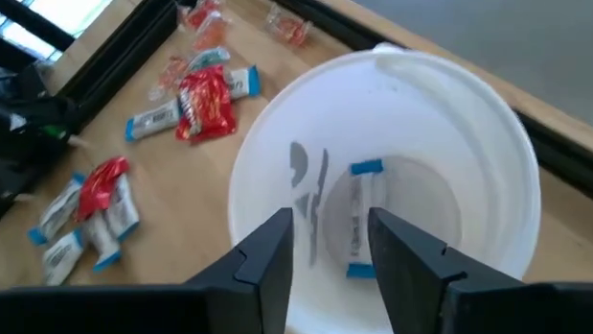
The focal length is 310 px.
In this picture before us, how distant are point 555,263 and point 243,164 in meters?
0.214

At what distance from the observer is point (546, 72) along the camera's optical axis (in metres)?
0.241

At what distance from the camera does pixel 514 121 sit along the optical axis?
130 millimetres

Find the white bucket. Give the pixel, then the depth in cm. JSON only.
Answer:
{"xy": [490, 157], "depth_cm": 15.7}

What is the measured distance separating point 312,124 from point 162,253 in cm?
22.4

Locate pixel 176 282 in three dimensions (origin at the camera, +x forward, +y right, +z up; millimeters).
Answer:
(305, -117, -113)

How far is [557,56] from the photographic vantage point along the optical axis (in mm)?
243

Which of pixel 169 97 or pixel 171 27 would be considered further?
pixel 171 27

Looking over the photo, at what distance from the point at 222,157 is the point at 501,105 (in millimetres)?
263

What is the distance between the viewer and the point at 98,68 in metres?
0.459

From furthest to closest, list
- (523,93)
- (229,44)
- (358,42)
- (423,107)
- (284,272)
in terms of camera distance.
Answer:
1. (229,44)
2. (358,42)
3. (523,93)
4. (423,107)
5. (284,272)

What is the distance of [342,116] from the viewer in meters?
0.206

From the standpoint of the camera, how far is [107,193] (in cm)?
35.4

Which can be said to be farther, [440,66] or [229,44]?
[229,44]

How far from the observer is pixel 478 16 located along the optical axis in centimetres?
28.0

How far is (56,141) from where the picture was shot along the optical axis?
1.376ft

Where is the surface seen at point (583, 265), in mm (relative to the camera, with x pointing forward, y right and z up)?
(194, 187, -64)

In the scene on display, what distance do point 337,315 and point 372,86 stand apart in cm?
13.1
